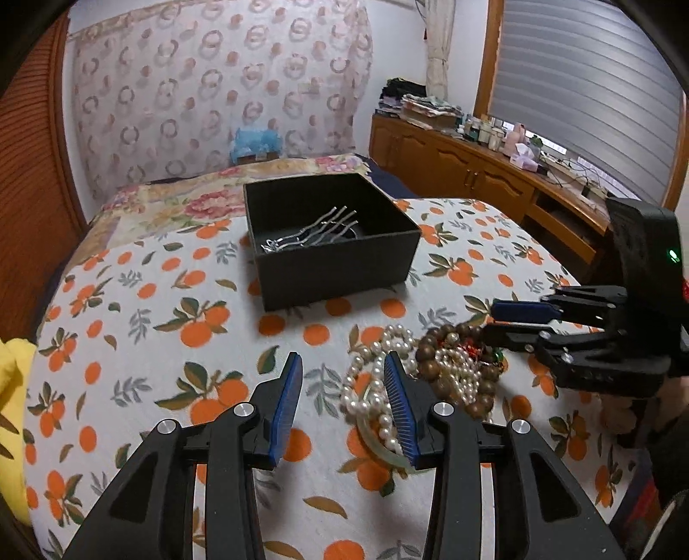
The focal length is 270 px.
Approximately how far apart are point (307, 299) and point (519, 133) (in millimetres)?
1639

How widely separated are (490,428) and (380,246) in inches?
5.84

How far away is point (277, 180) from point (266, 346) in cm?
16.8

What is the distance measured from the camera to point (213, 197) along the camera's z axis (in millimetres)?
968

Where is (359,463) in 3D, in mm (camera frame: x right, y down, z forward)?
(9, 96, 128)

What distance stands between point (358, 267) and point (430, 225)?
0.576 ft

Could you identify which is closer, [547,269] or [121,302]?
[121,302]

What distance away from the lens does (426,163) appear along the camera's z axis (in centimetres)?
154.9

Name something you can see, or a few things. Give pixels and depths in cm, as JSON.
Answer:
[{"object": "matt black box", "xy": [336, 267], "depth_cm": 19.1}]

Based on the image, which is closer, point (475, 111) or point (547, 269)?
point (547, 269)

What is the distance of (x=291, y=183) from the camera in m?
0.25

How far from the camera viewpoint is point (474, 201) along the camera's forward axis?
409mm

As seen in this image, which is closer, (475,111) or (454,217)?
(454,217)

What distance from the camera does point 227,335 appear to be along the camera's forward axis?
0.18m

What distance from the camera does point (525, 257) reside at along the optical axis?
0.30m

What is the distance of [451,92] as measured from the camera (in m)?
1.51

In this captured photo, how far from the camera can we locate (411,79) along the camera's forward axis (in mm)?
1681

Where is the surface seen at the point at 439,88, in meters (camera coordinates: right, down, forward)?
(0.732, -1.584, 1.496)
